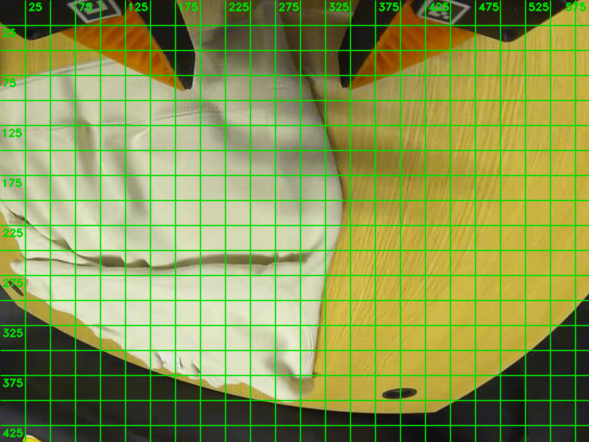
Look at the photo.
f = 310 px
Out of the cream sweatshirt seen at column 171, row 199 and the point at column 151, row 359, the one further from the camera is the point at column 151, row 359.
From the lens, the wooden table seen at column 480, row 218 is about 0.179 metres away.
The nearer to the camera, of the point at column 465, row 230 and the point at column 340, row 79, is the point at column 340, row 79.
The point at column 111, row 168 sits 0.178 metres from the camera.
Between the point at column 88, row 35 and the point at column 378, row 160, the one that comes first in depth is the point at column 88, row 35.
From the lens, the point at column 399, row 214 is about 0.188 metres away.
